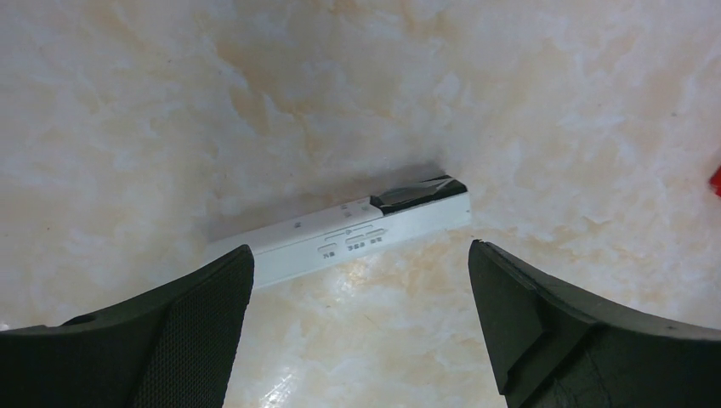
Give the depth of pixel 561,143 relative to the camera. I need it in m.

0.244

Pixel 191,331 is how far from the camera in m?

0.093

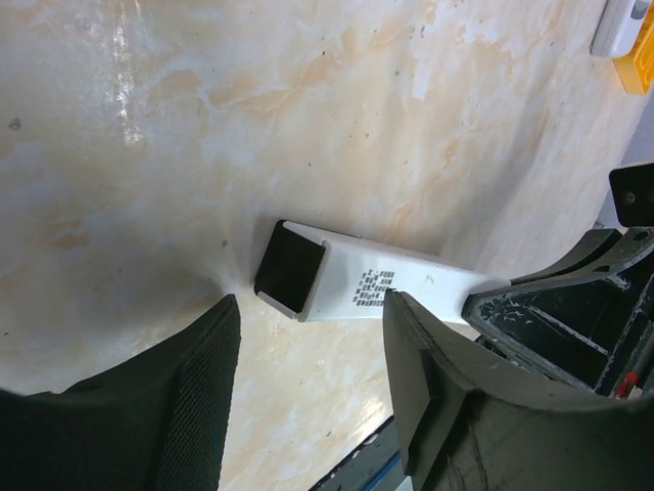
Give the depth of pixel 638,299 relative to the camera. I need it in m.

0.237

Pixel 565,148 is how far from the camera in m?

0.386

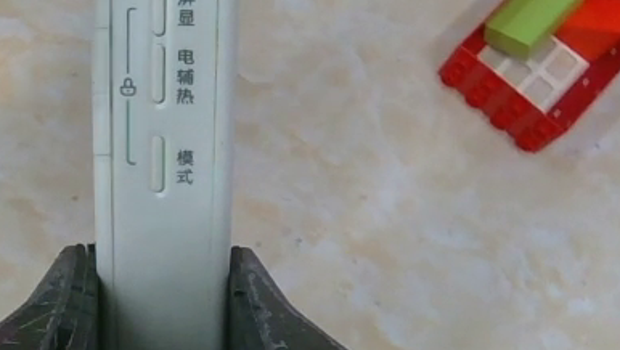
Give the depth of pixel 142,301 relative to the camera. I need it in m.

0.122

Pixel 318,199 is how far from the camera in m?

0.350

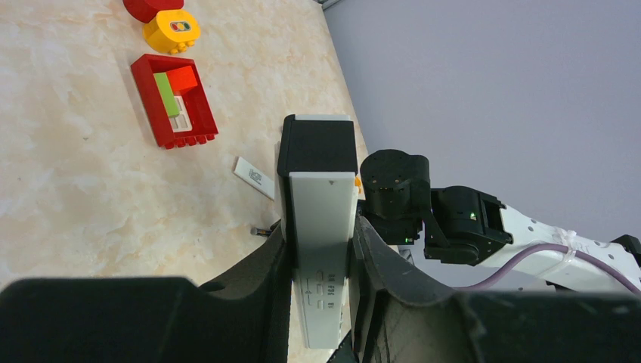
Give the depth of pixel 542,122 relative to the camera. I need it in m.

0.717

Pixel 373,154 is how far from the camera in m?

0.352

